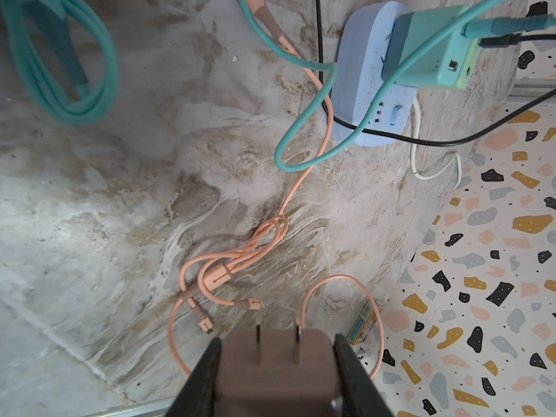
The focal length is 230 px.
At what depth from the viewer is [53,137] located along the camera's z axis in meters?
0.11

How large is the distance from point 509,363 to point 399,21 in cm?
65.8

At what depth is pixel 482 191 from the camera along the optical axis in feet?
1.94

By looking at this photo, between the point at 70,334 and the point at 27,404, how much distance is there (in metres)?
0.05

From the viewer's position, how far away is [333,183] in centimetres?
26.0

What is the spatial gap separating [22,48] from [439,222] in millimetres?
753

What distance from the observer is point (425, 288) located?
0.60m

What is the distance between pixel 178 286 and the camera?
7.10 inches

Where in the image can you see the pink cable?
(220, 274)

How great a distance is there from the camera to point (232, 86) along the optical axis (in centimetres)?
15.2

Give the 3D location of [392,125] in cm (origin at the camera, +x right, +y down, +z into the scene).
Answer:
(11.1, -7.5, 23.4)

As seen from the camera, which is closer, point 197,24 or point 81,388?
point 197,24

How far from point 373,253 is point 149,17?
0.40m

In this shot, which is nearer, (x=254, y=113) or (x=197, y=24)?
(x=197, y=24)

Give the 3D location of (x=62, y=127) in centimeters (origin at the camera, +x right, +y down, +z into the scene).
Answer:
(-10.1, -3.6, 10.8)

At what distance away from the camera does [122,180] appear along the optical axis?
0.13m

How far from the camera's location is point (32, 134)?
4.06 inches

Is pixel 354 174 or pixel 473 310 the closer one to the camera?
pixel 354 174
